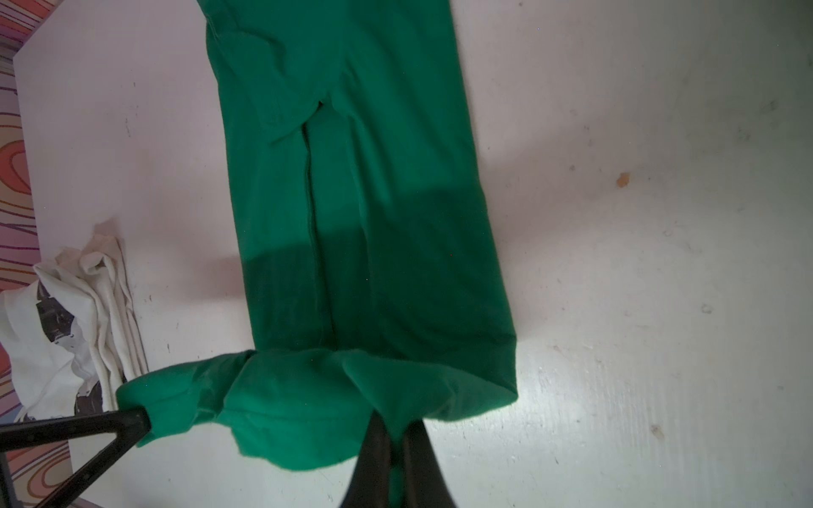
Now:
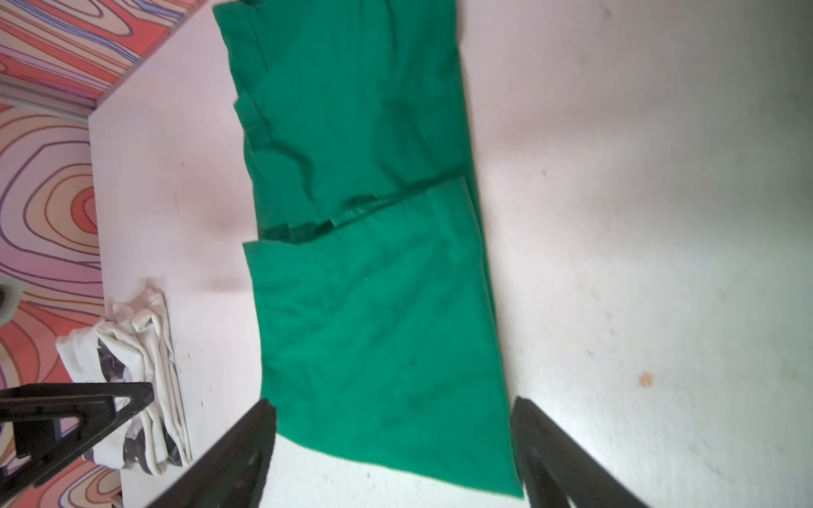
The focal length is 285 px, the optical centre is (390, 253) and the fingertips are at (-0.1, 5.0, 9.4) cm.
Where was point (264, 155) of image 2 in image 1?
[231, 38]
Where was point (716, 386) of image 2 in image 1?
[683, 166]
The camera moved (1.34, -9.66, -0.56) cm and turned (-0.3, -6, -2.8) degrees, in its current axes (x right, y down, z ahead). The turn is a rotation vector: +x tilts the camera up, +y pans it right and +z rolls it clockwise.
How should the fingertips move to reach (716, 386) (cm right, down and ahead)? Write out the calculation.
In image 1: (683, 166)
Lens distortion: small
Without the rotation = (683, 166) rotated by (0.3, 6, 2.8) degrees = (757, 170)
Parallax in y = 170 − 386 = -216 px
Pixels from centre = 170 − 253 = -83 px
Depth = (focal length × move down − pixels from centre × move ahead) / parallax = (285 × (-9.66) − (-83) × (-0.56)) / (-216) = (-2753.1 − 46.48) / (-216) = -2799.58 / (-216) = 13.0 cm
Right of the camera ≈ 14.9 cm
Down from the camera ≈ 5.7 cm
From the fingertips = (right, down, depth) − fingertips = (14.9, 5.7, 13.0) − (-0.1, 5.0, 9.4) = (15.0, 0.7, 3.6) cm
Between the fingers? no
